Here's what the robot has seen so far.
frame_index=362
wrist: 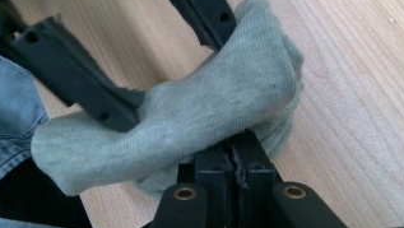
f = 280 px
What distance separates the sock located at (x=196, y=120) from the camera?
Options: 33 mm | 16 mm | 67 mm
67 mm
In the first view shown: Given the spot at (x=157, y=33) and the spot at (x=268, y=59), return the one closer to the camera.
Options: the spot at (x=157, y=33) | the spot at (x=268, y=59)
the spot at (x=268, y=59)
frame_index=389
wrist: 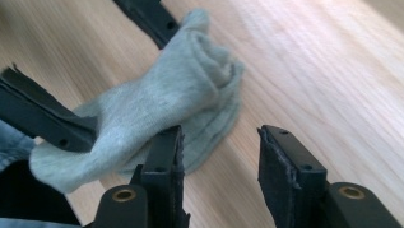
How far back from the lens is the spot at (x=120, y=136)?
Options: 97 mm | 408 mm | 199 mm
97 mm
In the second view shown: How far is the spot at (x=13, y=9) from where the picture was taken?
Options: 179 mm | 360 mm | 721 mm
179 mm
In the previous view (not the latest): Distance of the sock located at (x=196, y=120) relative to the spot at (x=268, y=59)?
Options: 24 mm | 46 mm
24 mm
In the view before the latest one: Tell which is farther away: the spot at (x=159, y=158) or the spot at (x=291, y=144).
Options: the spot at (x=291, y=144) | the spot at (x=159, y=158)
the spot at (x=291, y=144)
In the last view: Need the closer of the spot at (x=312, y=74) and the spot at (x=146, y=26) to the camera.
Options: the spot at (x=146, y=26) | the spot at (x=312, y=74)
the spot at (x=146, y=26)
